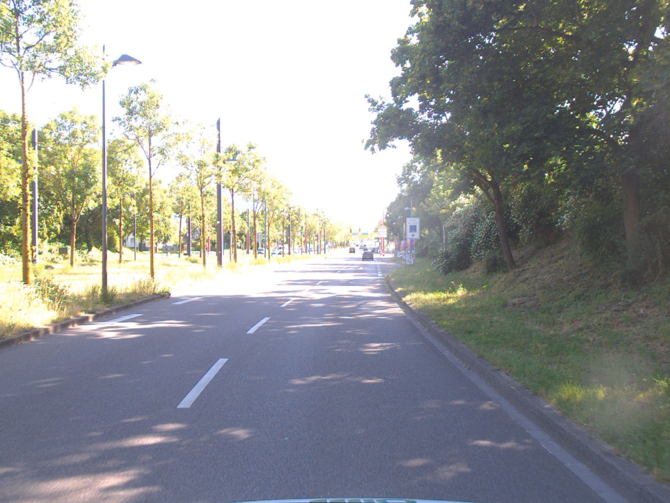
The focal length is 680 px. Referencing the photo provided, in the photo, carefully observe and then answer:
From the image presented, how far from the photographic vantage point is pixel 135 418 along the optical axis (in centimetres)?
621

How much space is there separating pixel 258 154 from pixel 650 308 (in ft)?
112

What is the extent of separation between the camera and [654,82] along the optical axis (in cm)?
849

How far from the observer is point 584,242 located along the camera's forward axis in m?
14.2

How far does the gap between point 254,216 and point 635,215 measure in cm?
4194

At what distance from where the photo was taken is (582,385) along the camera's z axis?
21.6ft

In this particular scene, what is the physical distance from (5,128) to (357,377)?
5749cm

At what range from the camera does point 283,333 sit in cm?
1270

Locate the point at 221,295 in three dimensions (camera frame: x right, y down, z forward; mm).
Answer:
(-3811, 1416, 22618)

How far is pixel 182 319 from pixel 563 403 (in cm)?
1032

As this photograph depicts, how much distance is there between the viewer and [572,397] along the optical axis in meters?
6.19

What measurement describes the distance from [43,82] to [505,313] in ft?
35.5

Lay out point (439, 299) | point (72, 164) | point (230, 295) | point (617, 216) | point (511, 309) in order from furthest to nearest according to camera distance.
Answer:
point (72, 164) > point (230, 295) > point (439, 299) > point (511, 309) > point (617, 216)

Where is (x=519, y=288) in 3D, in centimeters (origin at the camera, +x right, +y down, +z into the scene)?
(504, 96, 1857)

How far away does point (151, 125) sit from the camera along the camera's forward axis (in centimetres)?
2247

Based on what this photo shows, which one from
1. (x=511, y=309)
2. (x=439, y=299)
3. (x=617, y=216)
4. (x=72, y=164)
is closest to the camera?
(x=617, y=216)

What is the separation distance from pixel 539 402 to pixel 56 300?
37.9 feet

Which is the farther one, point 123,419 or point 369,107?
point 369,107

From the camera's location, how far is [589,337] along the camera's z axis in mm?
9703

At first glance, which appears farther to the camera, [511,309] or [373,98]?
[373,98]

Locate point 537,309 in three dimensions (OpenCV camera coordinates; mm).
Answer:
(4081, 1116, 13728)

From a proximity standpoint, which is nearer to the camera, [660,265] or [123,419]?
[123,419]

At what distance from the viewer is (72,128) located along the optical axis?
143ft
